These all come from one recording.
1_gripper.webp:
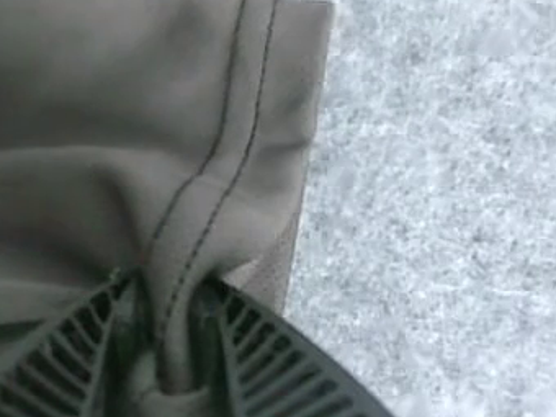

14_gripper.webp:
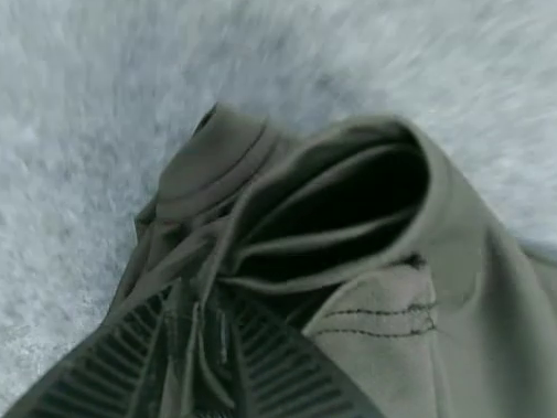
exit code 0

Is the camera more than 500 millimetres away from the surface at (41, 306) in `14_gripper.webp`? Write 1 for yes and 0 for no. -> 0
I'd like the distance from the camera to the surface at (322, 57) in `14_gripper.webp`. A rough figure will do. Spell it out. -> Two hundred thirty-one millimetres
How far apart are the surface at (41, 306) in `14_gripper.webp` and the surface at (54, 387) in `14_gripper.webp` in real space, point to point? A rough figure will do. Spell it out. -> One hundred forty-eight millimetres
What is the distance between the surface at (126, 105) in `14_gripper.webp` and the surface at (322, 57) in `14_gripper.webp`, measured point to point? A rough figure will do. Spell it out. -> Ninety-four millimetres
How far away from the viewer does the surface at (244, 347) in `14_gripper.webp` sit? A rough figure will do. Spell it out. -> One hundred four millimetres
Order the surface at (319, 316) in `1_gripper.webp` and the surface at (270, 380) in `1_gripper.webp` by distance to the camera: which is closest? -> The surface at (270, 380) in `1_gripper.webp`
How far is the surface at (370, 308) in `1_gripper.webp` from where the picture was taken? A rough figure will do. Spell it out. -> One hundred sixty millimetres
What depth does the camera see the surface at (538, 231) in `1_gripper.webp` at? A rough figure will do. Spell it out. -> One hundred sixty-five millimetres
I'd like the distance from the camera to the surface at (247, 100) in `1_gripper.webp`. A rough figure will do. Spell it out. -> One hundred fifty millimetres
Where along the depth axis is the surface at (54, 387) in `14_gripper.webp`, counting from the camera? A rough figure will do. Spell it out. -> Eighty-six millimetres
